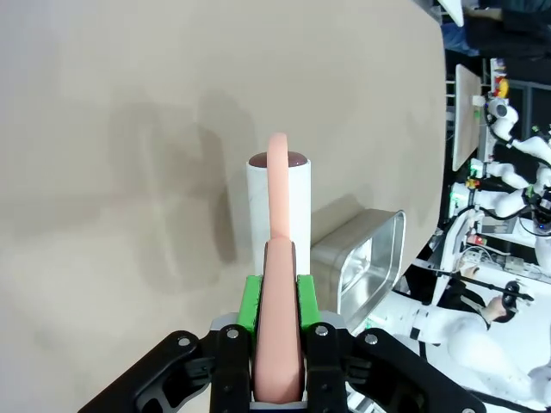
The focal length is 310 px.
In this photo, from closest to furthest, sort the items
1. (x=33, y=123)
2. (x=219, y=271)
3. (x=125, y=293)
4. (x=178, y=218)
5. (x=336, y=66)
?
(x=33, y=123), (x=125, y=293), (x=178, y=218), (x=219, y=271), (x=336, y=66)

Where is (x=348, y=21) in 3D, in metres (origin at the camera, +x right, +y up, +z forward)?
(0.089, 0.230, 0.324)

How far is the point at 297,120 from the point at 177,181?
13.7cm

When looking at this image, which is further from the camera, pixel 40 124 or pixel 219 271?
pixel 219 271

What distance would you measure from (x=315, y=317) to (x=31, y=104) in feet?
0.59

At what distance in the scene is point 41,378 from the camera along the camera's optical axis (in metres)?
0.15

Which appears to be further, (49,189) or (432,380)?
(49,189)

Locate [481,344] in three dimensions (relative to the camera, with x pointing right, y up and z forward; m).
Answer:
(0.530, -0.342, 0.627)

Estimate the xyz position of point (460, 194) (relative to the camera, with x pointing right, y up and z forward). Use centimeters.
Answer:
(108.1, 10.0, 160.6)

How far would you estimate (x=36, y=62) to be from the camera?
121mm

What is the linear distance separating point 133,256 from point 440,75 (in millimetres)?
787

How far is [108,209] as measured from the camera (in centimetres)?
17.5

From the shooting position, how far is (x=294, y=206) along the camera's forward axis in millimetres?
201

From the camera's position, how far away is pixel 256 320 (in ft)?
0.42

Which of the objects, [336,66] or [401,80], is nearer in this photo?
[336,66]

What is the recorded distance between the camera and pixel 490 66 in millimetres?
2846

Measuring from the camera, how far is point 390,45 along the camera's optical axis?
0.42 meters

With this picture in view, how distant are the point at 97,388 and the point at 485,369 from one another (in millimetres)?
851

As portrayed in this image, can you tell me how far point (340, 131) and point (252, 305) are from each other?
10.62 inches

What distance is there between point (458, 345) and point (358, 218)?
0.55 metres

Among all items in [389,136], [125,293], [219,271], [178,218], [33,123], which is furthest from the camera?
[389,136]

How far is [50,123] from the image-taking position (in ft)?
0.45

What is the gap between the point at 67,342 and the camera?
0.532ft
